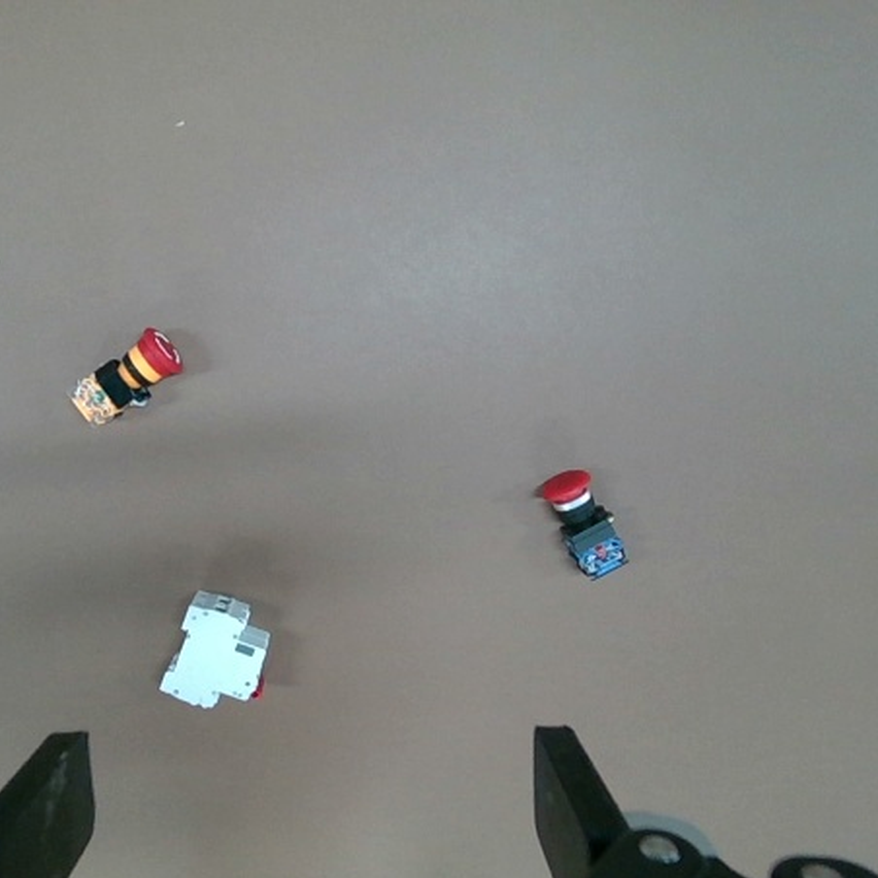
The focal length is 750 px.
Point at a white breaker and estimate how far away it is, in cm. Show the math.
Pixel: (222, 655)
Edges: (202, 706), (239, 601)
Size in the image = √((239 − 202)² + (706 − 601)²) = 111 px
Actual size ≈ 8.3 cm
Distance from the camera = focal length × actual size / size in the image = 750 × 8.3 / 111 = 56.1 cm
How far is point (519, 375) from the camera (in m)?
0.565
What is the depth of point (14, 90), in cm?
52.2
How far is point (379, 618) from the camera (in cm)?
59.8
